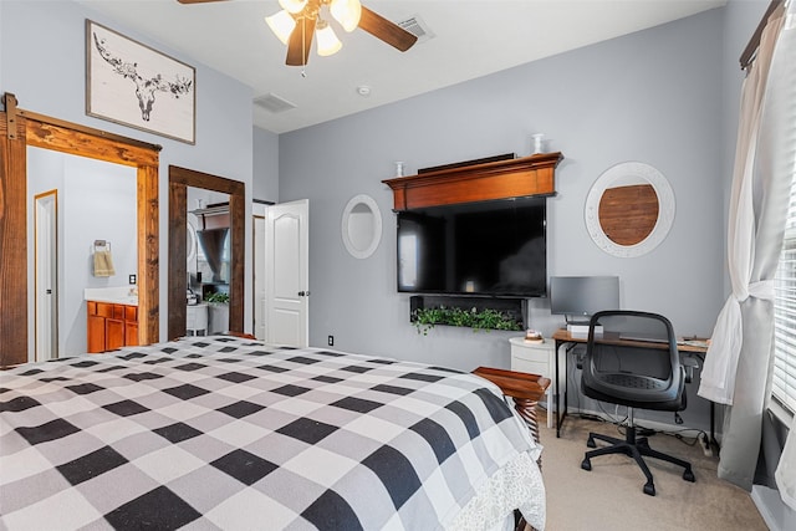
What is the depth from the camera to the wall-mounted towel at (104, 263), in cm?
368.9
